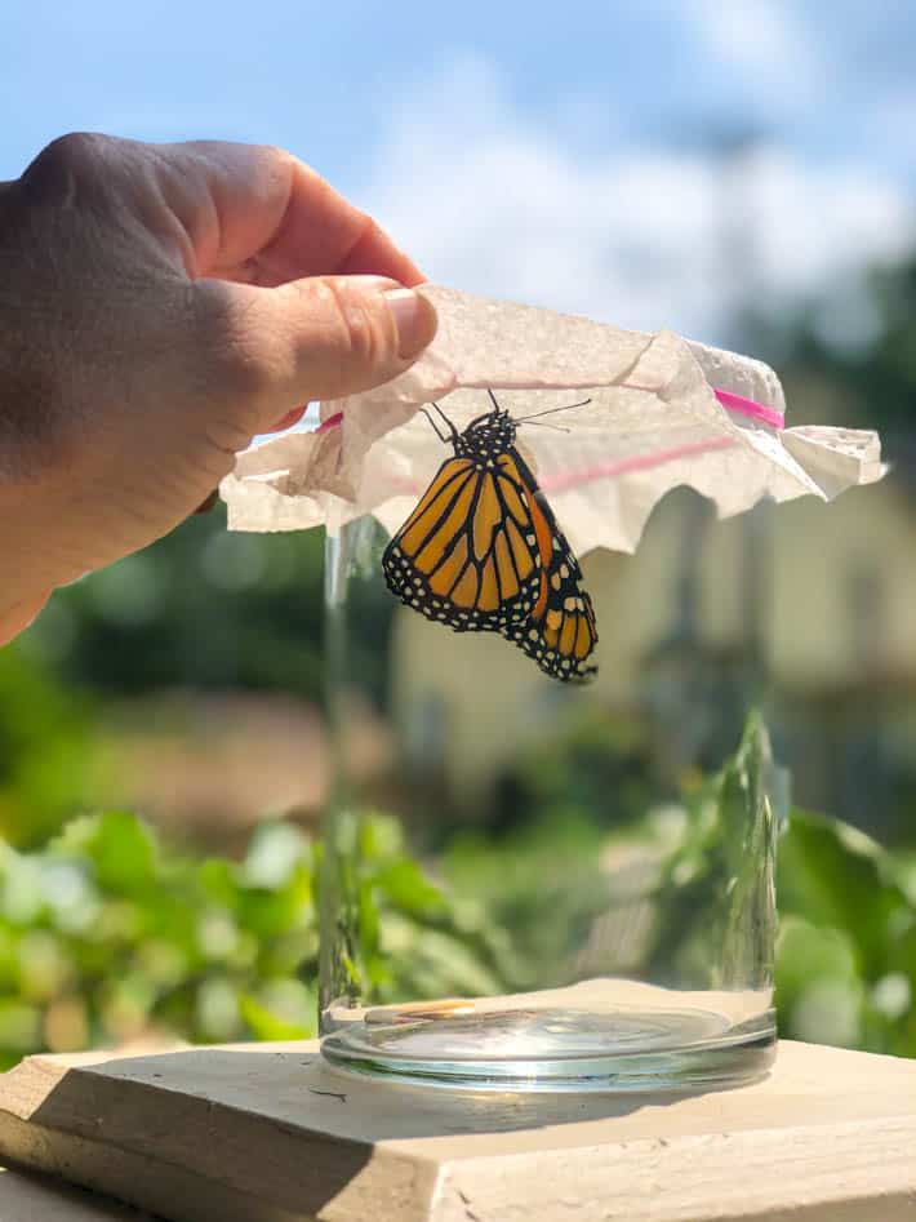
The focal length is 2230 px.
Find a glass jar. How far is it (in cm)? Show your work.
Pixel: (554, 827)
Edges: (497, 1085), (672, 492)
Apparent span = √((672 - 497)² + (1085 - 492)²) = 618 px
Physical span ≈ 14.7 cm
Depth = focal length × physical span / apparent span = 2230 × 14.7 / 618 = 53.0 cm
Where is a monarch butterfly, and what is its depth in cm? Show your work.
Pixel: (493, 551)
Edges: (423, 409), (563, 680)
Apparent span = √((563 - 423)² + (680 - 409)²) = 305 px
Physical span ≈ 7.1 cm
Depth = focal length × physical span / apparent span = 2230 × 7.1 / 305 = 51.9 cm
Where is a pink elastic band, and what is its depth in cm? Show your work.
Pixel: (721, 398)
Edges: (319, 425), (776, 409)
Apparent span = √((776 - 319)² + (425 - 409)²) = 457 px
Physical span ≈ 10.4 cm
Depth = focal length × physical span / apparent span = 2230 × 10.4 / 457 = 50.7 cm
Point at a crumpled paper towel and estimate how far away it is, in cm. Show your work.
Pixel: (577, 445)
Edges: (241, 456), (876, 435)
Apparent span = √((876 - 241)² + (456 - 435)²) = 635 px
Physical span ≈ 14.9 cm
Depth = focal length × physical span / apparent span = 2230 × 14.9 / 635 = 52.3 cm
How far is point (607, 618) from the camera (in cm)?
53.1
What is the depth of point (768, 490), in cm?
54.1
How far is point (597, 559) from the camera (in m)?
0.539
